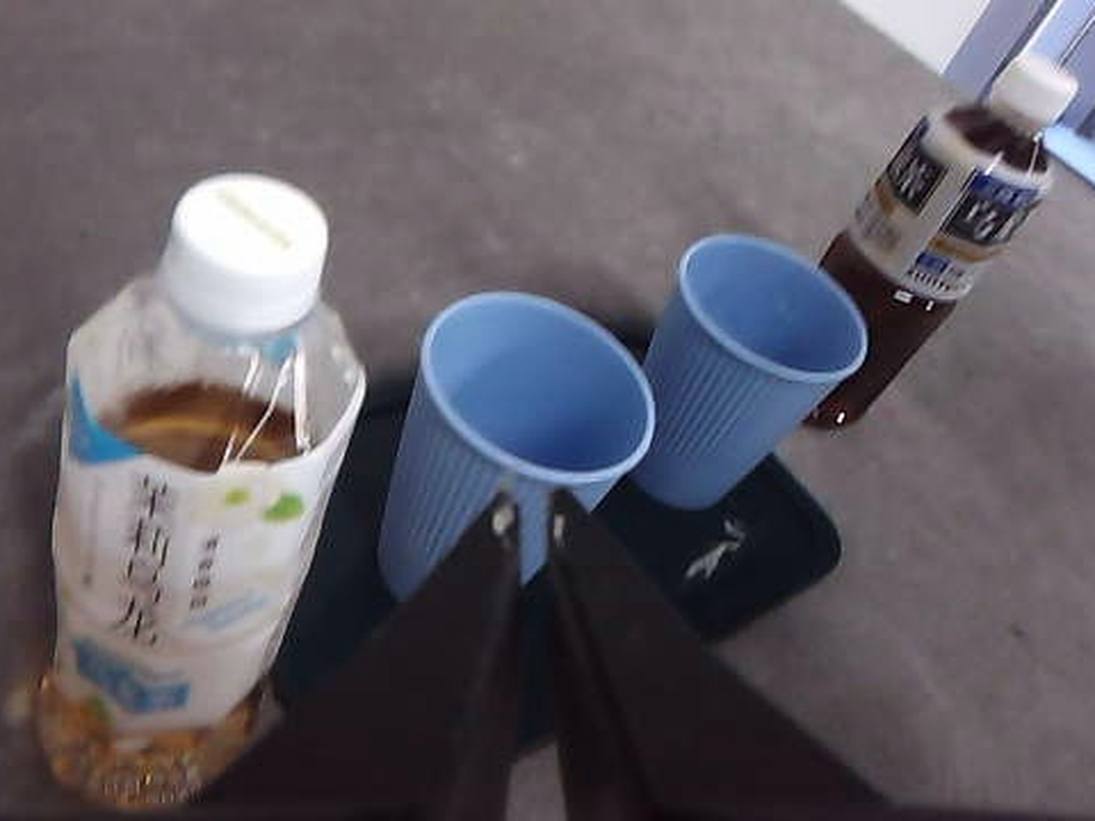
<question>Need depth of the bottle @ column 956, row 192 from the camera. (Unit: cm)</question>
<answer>I'd estimate 45.2 centimeters.</answer>
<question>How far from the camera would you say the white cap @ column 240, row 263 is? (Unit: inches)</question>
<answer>I'd say 8.0 inches.</answer>
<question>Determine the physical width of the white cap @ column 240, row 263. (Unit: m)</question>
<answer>Approximately 0.030 meters.</answer>
